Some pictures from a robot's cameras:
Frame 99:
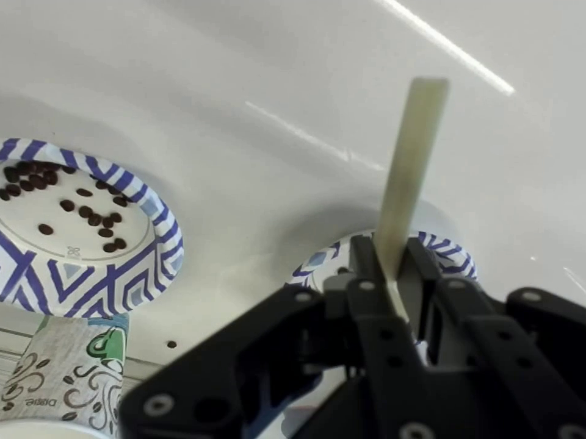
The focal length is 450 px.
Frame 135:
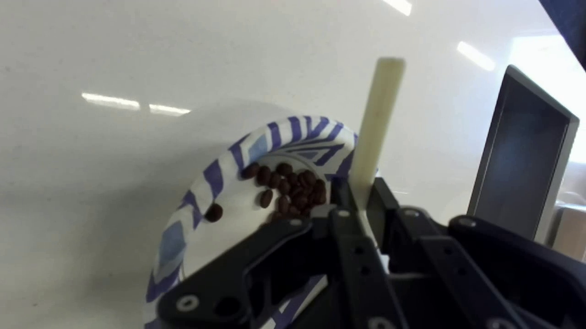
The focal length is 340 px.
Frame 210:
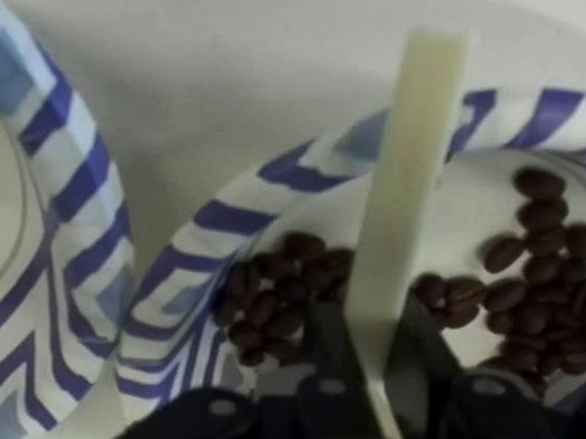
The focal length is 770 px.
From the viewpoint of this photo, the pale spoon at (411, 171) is 14.0 centimeters away.
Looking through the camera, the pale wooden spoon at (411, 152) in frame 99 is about 13.9 centimeters away.
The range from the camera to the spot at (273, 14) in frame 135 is 17.0 centimeters.
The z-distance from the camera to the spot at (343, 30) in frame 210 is 16.6 centimeters.
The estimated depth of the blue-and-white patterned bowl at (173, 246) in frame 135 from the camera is 12.3 centimeters.
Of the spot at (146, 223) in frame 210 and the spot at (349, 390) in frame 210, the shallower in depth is the spot at (349, 390) in frame 210.
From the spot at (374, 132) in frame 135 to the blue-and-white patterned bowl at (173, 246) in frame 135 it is 9.2 centimeters.
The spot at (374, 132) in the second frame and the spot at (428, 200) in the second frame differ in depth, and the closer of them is the spot at (374, 132) in the second frame.
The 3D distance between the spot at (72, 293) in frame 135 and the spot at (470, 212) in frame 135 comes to 43.1 centimeters.
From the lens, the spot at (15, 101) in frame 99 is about 25.4 centimeters away.
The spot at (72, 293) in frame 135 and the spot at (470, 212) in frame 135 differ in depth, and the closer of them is the spot at (72, 293) in frame 135.
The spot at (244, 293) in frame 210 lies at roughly 19.9 centimeters from the camera.
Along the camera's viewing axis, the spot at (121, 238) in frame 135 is 14.7 centimeters out.
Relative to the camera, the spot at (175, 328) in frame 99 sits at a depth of 40.6 centimeters.
